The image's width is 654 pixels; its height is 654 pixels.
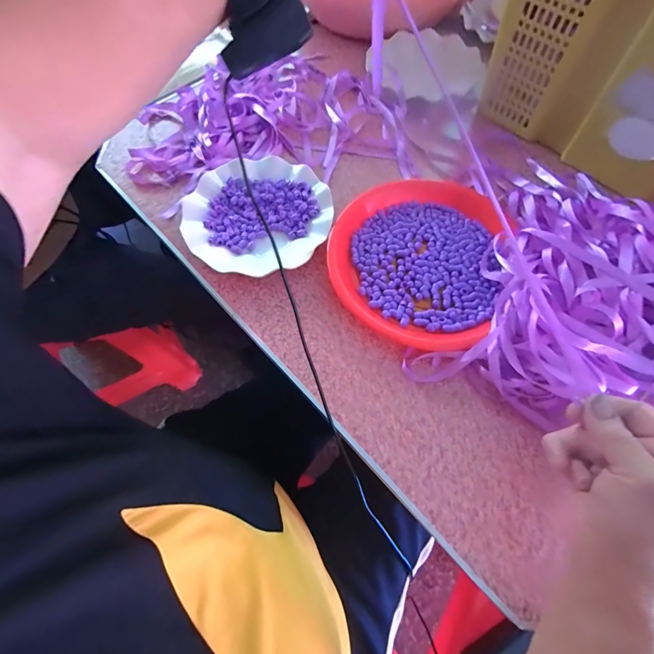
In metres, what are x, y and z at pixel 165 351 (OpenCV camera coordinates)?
(-0.495, 0.075, 1.038)

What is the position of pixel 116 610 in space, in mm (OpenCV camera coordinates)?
(-109, 146, 175)

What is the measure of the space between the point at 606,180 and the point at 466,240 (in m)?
0.23

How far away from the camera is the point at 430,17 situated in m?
0.61

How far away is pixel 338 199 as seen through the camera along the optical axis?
467 millimetres

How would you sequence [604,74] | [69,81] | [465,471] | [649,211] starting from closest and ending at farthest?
[69,81] < [465,471] < [649,211] < [604,74]

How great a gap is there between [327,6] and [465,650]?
109.3cm

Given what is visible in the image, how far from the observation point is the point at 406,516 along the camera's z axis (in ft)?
1.22

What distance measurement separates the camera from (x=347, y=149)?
19.71 inches

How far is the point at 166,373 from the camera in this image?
3.342ft

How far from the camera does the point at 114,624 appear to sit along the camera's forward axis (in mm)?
171

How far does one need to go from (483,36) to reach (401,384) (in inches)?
26.04

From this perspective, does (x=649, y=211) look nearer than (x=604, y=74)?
Yes

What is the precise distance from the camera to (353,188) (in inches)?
18.59

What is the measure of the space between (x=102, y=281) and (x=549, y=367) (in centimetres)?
69.8

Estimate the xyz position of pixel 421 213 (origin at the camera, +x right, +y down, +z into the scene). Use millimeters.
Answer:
(121, -145, 436)

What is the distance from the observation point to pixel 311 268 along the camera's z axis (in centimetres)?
41.0

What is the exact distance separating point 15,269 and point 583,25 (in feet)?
1.91

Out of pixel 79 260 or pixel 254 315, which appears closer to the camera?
pixel 254 315

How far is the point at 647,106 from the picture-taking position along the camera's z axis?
38.1 cm

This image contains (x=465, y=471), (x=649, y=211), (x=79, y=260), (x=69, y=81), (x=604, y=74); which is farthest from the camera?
(x=79, y=260)

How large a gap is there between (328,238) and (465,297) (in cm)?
17.3
